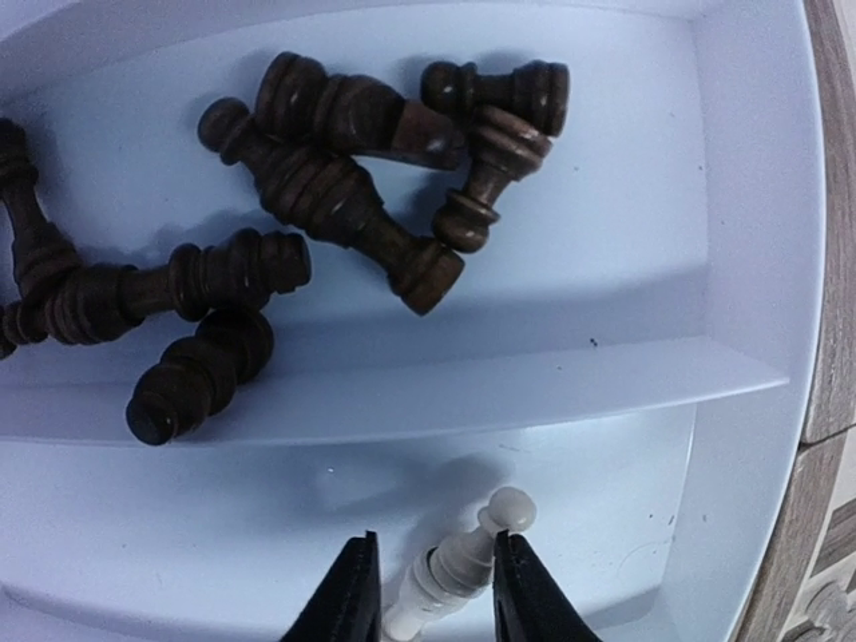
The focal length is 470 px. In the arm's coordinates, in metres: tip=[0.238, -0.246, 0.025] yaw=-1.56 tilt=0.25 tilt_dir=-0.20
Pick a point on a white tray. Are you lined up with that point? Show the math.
White tray: at (661, 244)
Going straight down, the gripper lands at: (435, 555)
Offset right in the image ≈ 0.054 m
Offset up in the image ≈ 0.064 m
Image right, in the arm's axes = (cos(yaw), sin(yaw)) = (cos(-1.56), sin(-1.56)) = (0.011, -1.000)
Image up, in the arm's axes = (-sin(yaw), cos(yaw)) = (1.000, 0.011)
Move = offset right * image right + offset up * image up = 0.054 * (0.011, -1.000) + 0.064 * (1.000, 0.011) = (0.065, -0.053) m
New position = tip + move = (0.238, -0.246) + (0.065, -0.053) = (0.303, -0.299) m
Length of the move = sqrt(0.065^2 + (-0.053)^2) = 0.084 m
Lined up (within 0.02 m)? 0.084 >= 0.02, so no
